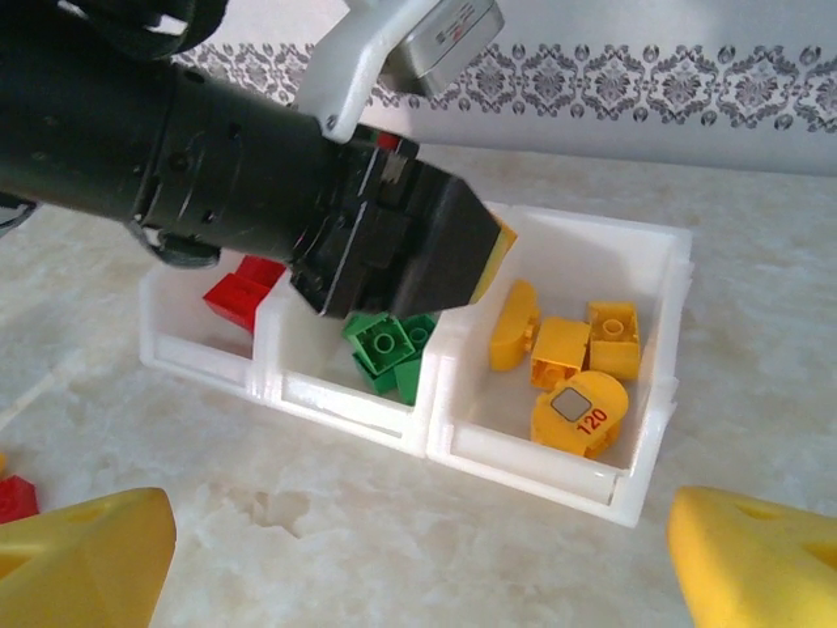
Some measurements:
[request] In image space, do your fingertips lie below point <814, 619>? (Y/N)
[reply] N.
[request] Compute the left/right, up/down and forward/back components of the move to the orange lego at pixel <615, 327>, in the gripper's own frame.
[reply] Move 5.4 in right, 3.4 in down and 9.8 in forward.
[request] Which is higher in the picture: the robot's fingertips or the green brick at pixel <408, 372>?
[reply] In the picture, the green brick at pixel <408, 372> appears higher than the robot's fingertips.
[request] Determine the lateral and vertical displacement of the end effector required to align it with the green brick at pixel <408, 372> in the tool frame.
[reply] In the tool frame, pointing the fingers straight at the green brick at pixel <408, 372> calls for a shift of 0.3 in left and 4.3 in down.
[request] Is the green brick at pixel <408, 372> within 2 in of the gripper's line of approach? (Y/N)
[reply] N
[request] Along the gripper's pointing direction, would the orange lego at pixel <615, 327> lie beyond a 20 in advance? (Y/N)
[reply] N
